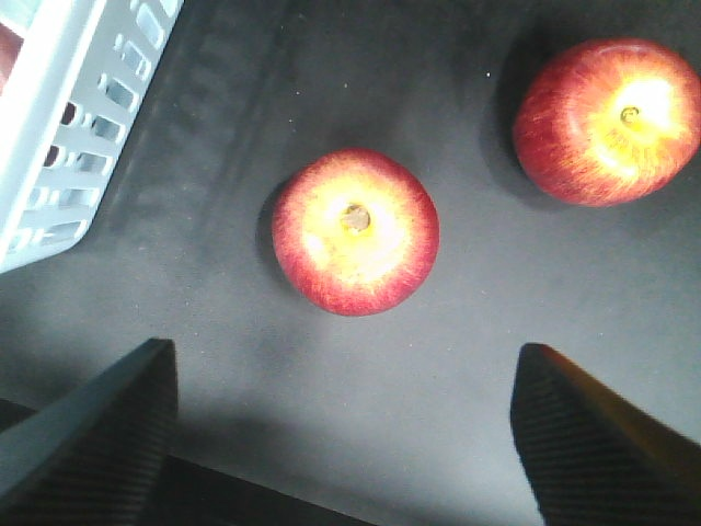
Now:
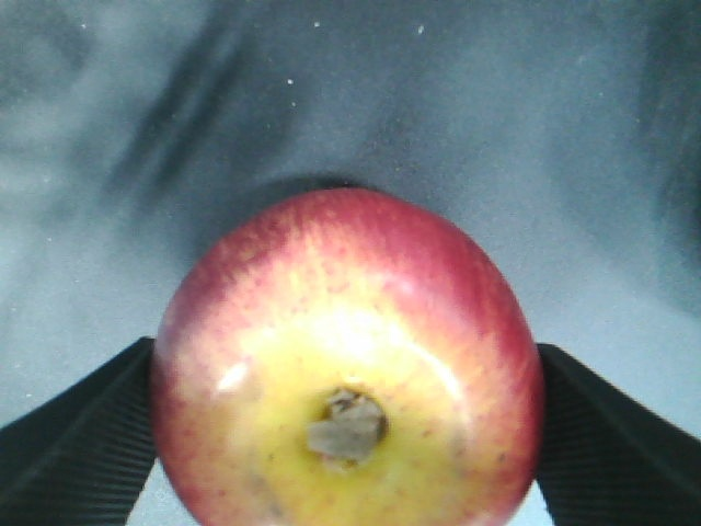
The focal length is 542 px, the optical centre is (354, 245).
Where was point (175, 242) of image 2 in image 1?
[250, 207]
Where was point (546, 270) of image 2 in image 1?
[433, 184]
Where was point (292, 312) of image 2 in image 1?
[312, 181]
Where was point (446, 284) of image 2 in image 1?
[365, 163]
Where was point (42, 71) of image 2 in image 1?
[178, 139]
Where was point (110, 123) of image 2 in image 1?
[212, 156]
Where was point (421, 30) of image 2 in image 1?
[344, 85]
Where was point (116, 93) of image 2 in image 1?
[213, 142]
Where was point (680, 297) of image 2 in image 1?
[505, 184]
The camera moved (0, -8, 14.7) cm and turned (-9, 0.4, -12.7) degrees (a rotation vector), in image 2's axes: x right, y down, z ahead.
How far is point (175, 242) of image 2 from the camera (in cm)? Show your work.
Match in image 1: (250, 207)
Lens distortion: small
Without the rotation = (250, 207) rotated by (9, -0.4, 12.7) degrees = (264, 97)
Disparity in y = 97 - 242 = -145 px
Pixels from centre = 97 - 245 = -148 px
Depth = (focal length * move down - pixels from centre * move ahead) / disparity = (542 * (-8) - (-148) * 14.7) / (-145) = (-4336 - (-2175.6)) / (-145) = -2160.4 / (-145) = 14.9 cm
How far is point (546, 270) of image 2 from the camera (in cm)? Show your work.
Match in image 1: (433, 184)
Lens distortion: small
Without the rotation = (433, 184) rotated by (9, -0.4, 12.7) degrees = (453, 116)
Disparity in y = 116 - 270 = -154 px
Pixels from centre = 116 - 245 = -129 px
Depth = (focal length * move down - pixels from centre * move ahead) / disparity = (542 * (-8) - (-129) * 14.7) / (-154) = (-4336 - (-1896.3)) / (-154) = -2439.7 / (-154) = 15.8 cm
